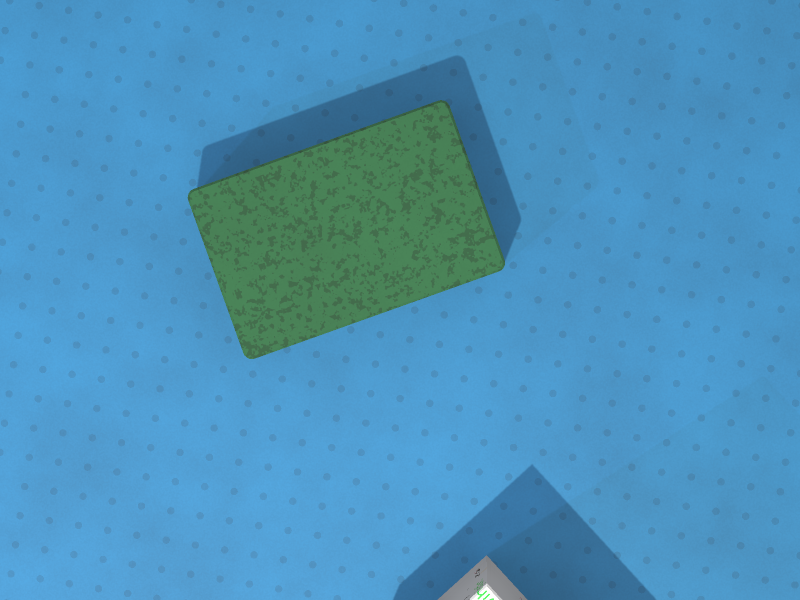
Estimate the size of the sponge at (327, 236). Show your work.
Actual size ~ 11.0 cm
Edges: (216, 276), (476, 183)
Size in pixels = sqrt((476 - 216)**2 + (276 - 183)**2) = 276 px
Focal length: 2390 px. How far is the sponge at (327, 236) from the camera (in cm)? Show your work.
Distance from the camera = focal length * actual size / size in pixels = 2390 * 11.0 / 276 = 95.3 cm
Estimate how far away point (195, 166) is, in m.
0.98
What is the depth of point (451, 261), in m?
0.95
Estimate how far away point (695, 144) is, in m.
0.97
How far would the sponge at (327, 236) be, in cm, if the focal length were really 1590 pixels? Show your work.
Distance from the camera = focal length * actual size / size in pixels = 1590 * 11.0 / 276 = 63.4 cm
